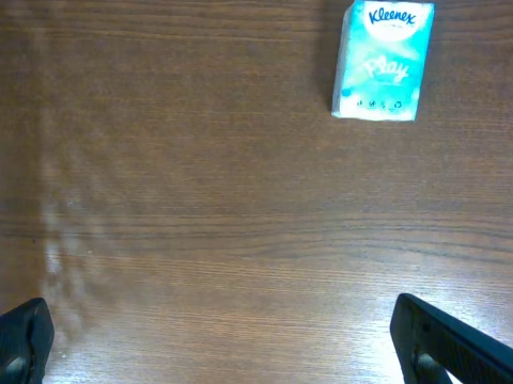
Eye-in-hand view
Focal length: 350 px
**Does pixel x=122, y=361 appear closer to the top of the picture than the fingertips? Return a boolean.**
false

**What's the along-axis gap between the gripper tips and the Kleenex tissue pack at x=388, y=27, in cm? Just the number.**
18.0

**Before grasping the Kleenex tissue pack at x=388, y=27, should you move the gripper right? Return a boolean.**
true

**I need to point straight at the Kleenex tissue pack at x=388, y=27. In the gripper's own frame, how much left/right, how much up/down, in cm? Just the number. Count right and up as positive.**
(10.8, 7.1)

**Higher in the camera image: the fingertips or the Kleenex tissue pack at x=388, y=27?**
the Kleenex tissue pack at x=388, y=27

